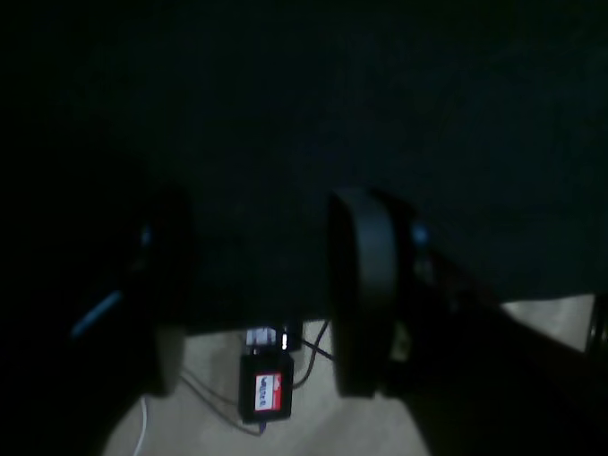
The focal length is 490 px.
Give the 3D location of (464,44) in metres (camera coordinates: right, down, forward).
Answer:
(0.054, -0.062, 0.172)

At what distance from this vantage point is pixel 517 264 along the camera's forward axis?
199 mm

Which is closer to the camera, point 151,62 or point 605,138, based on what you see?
point 151,62

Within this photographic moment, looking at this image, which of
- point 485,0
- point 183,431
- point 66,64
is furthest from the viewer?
point 183,431

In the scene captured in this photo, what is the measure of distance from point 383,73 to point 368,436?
1098mm

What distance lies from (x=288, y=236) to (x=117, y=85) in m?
0.067

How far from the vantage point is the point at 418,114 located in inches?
6.69

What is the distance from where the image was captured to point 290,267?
0.524 ft

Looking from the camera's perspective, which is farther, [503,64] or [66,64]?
[503,64]

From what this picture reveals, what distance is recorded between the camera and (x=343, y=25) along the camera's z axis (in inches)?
6.06

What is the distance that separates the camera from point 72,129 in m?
0.125

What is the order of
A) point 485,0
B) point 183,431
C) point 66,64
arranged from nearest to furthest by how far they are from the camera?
1. point 66,64
2. point 485,0
3. point 183,431

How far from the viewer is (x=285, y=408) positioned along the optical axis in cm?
91.1

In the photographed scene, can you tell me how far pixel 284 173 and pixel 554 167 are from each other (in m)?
0.113

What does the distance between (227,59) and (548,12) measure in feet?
0.395

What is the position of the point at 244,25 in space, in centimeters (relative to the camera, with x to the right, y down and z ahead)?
(-1.8, -5.8, 14.1)

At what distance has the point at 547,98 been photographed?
19.0cm

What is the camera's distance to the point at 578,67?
0.193 m

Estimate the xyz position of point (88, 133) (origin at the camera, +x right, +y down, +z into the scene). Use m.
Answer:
(-0.058, -0.025, 0.127)

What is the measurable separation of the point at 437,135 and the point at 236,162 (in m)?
0.073

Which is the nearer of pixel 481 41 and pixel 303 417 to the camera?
pixel 481 41

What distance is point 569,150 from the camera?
199 mm

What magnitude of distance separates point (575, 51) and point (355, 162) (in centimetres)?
9.9
